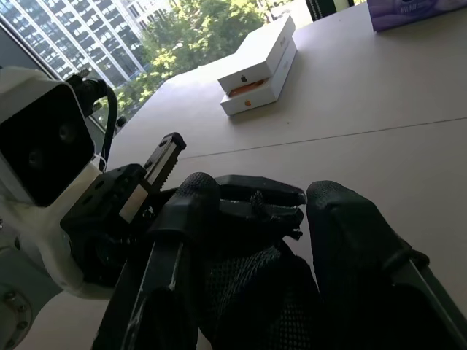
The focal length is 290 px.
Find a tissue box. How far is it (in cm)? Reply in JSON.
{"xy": [261, 92], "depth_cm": 40.9}
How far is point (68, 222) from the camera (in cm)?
12.6
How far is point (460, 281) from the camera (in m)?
0.144
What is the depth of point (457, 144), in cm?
21.3
